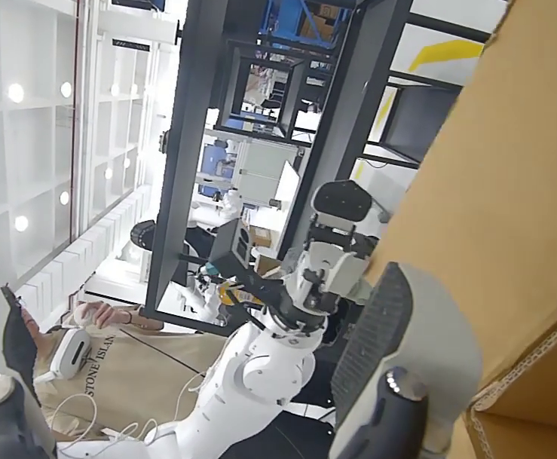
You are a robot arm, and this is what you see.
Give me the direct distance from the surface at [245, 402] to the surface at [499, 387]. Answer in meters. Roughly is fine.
0.33 meters
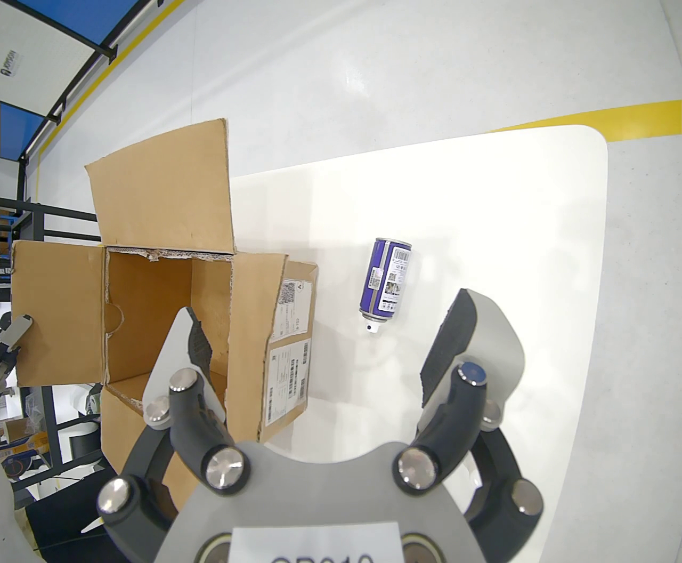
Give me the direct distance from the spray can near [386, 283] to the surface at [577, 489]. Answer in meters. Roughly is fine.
0.95 meters
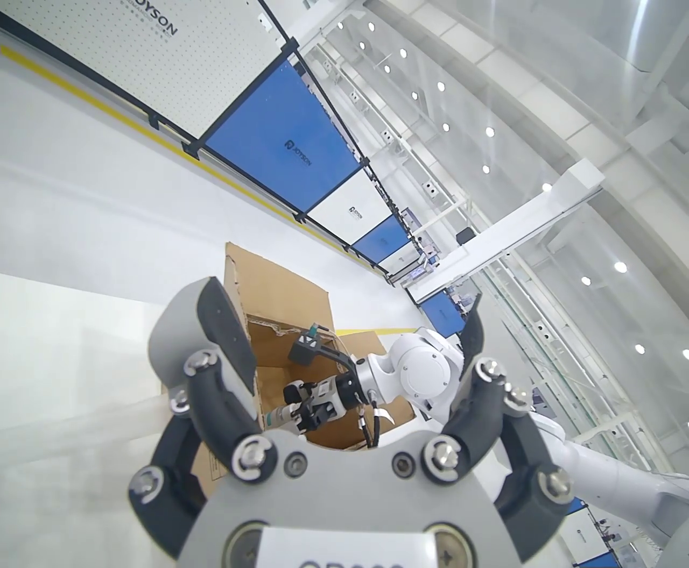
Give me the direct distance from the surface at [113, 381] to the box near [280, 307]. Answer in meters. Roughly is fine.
0.26 meters
